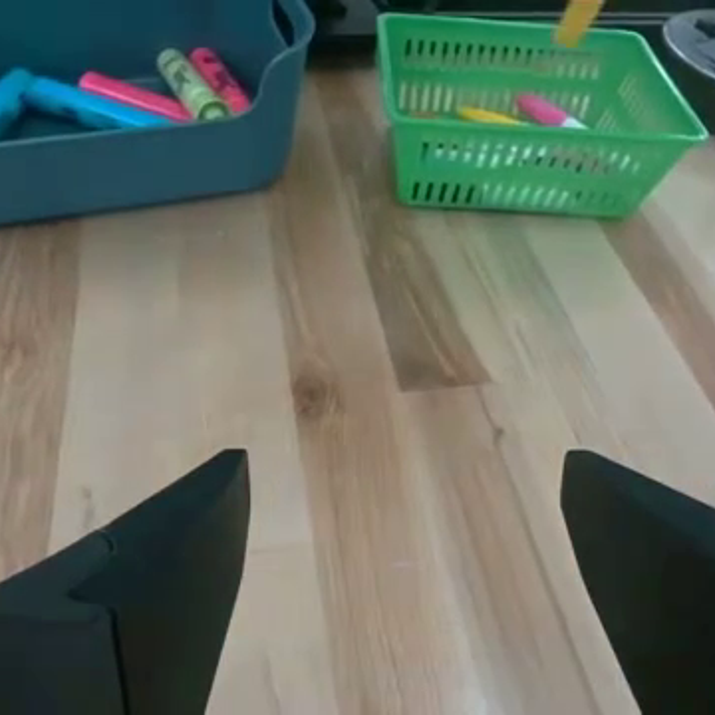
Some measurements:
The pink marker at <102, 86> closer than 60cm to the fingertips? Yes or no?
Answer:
yes
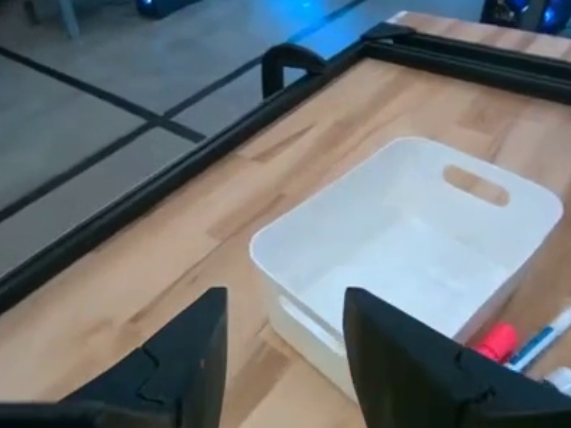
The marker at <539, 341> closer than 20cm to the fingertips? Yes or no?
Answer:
no
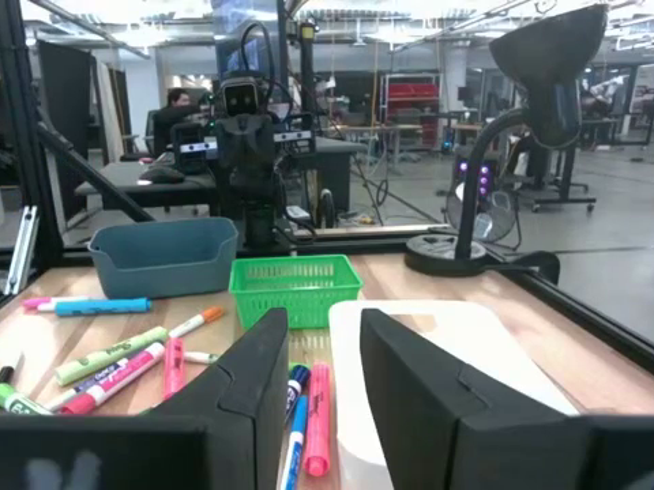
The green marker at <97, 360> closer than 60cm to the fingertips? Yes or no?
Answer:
yes
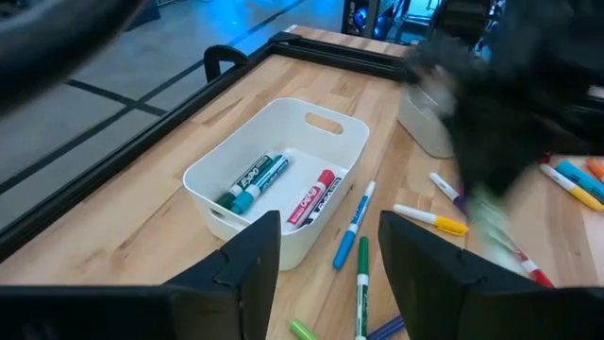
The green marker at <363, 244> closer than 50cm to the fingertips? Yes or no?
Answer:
yes
